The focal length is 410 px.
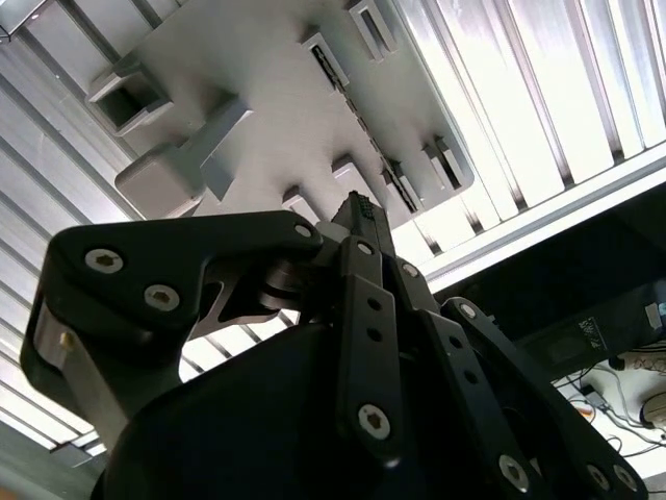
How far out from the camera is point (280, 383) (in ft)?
0.247

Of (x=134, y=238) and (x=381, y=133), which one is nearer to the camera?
(x=134, y=238)

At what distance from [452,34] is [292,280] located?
23.9 centimetres

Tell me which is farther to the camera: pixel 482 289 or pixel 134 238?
pixel 482 289

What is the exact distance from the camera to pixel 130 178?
17.6 cm

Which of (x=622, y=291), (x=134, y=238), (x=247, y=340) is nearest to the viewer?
(x=134, y=238)

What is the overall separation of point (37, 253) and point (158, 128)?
0.175 meters

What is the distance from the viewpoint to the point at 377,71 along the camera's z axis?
28.3 centimetres

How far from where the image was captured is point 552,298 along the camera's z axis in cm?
107.6

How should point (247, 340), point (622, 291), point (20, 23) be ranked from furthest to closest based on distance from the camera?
1. point (622, 291)
2. point (247, 340)
3. point (20, 23)

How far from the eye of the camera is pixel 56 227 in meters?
0.352

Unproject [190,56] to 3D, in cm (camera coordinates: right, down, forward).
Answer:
(-9.6, -12.9, 27.9)

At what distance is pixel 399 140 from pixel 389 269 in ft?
0.664

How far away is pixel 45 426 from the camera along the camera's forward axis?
1.617ft

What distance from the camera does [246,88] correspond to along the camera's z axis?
0.289 metres

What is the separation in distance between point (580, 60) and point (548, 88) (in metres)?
0.025

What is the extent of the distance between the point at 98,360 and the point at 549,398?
97mm

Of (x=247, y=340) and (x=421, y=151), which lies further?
(x=247, y=340)

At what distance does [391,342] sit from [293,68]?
9.59 inches

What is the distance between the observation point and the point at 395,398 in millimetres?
75

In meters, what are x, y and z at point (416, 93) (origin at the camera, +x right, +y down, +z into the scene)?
(0.060, -0.108, 0.290)

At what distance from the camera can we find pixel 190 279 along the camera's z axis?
0.282ft

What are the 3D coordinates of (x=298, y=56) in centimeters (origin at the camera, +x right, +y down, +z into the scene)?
(-2.3, -12.8, 27.8)
